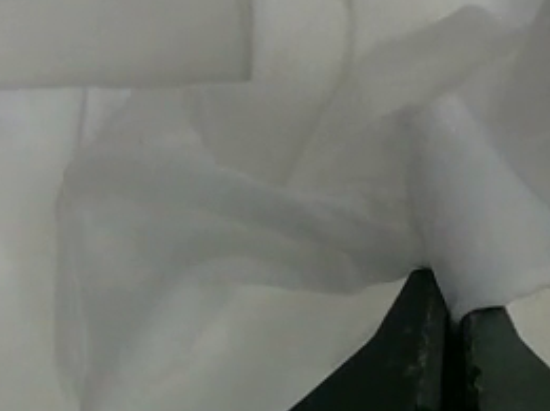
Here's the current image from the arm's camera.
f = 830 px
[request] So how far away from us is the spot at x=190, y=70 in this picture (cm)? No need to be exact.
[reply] 32 centimetres.
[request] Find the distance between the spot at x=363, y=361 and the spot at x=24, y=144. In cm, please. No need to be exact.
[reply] 24 centimetres.
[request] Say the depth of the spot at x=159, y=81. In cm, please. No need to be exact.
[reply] 32 centimetres.
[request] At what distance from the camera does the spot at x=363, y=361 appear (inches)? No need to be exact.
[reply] 4 inches.
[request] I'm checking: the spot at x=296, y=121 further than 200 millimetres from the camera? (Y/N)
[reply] Y.
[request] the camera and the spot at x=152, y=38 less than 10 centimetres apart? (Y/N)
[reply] N.
